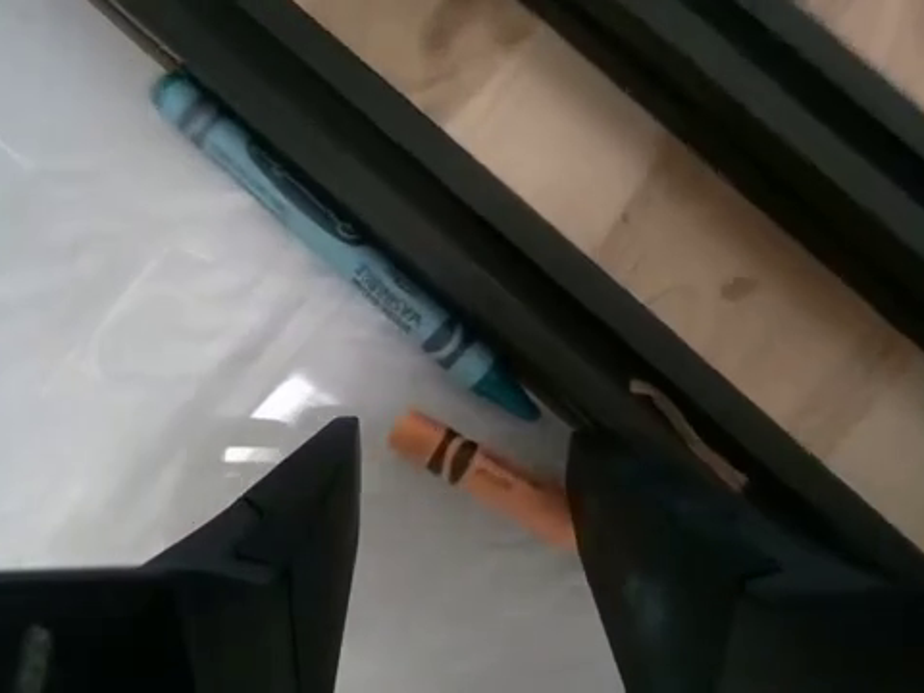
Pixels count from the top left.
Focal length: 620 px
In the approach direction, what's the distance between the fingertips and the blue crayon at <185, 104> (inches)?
Close to 1.2 in.
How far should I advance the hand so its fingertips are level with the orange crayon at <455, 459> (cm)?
Around 0.6 cm forward.
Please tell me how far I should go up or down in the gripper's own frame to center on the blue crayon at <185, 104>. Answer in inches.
Go 2.3 in up.
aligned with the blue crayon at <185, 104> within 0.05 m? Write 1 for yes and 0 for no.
0
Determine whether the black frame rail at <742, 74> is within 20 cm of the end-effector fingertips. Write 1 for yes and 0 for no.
1
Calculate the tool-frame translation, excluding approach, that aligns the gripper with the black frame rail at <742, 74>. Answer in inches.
Move 1.8 in right and 2.5 in up.
